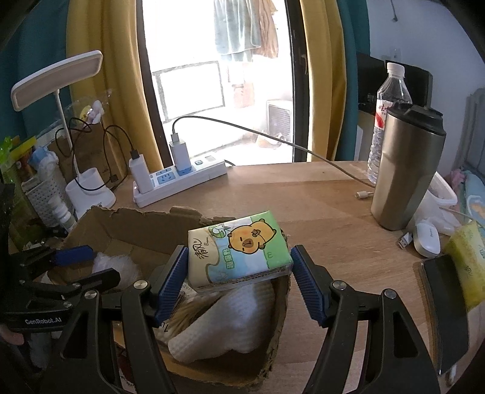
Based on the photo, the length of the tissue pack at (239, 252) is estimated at 2.5 inches.
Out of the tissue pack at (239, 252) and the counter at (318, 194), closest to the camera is the tissue pack.
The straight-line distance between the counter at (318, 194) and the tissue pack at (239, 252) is 8.7 inches.
